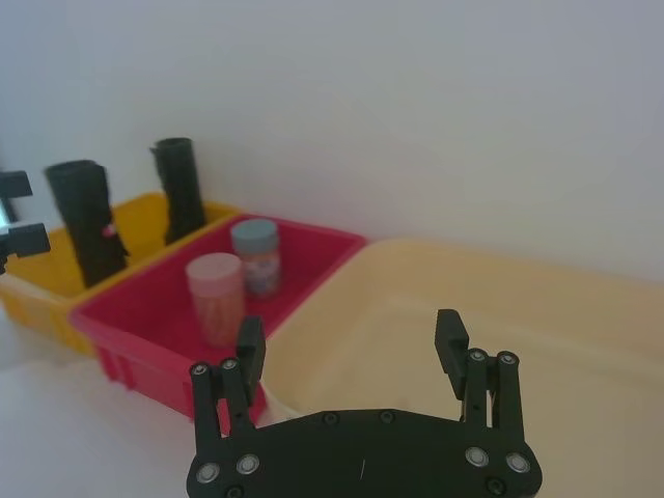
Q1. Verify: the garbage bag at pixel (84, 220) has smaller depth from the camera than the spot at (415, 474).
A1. No.

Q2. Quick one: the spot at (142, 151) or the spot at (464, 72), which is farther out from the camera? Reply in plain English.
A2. Between the spot at (464, 72) and the spot at (142, 151), the greater distance from the camera belongs to the spot at (142, 151).

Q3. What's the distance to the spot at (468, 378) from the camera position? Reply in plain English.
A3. The distance between the lens and the spot at (468, 378) is 141 millimeters.

